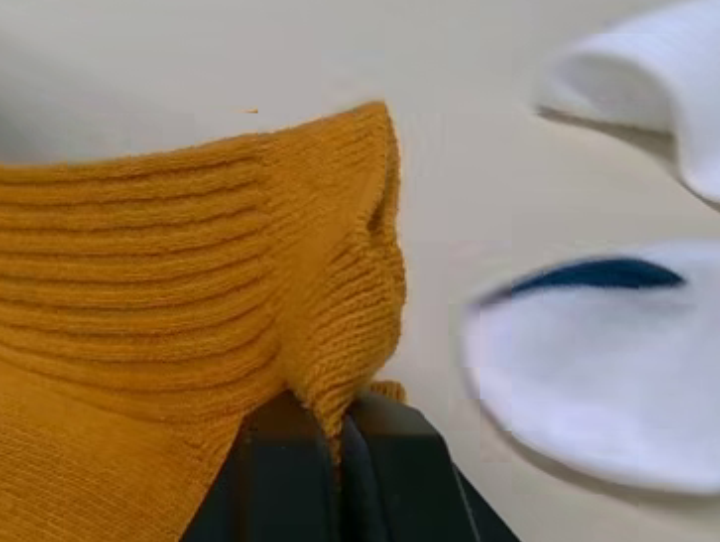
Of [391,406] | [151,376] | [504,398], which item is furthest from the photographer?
[504,398]

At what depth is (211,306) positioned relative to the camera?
0.111 metres

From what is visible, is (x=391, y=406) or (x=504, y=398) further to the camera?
(x=504, y=398)

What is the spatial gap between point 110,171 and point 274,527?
6.8 centimetres

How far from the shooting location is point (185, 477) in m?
0.106

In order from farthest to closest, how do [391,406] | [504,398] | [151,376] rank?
[504,398] > [151,376] > [391,406]

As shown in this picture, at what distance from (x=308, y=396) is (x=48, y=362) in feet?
0.171

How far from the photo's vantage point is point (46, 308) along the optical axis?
116mm

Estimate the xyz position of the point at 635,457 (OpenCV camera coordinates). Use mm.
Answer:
(55, 38, 163)

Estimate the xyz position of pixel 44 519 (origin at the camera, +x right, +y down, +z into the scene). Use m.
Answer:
(-0.043, 0.034, 0.100)

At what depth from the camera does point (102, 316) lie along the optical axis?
114 mm

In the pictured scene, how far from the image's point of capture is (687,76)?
23.7 centimetres

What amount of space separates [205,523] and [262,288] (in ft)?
0.148

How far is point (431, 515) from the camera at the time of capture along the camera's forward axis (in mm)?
67

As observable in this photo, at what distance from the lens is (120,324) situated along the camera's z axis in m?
0.113

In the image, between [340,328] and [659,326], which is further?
[659,326]

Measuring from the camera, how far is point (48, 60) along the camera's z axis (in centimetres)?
24.8

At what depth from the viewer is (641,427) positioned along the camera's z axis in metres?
0.168

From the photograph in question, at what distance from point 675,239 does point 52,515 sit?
17.8cm

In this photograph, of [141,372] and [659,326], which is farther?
[659,326]

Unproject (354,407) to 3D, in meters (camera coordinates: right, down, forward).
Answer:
(-0.001, 0.014, 0.081)

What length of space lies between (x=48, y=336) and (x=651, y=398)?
0.124 metres
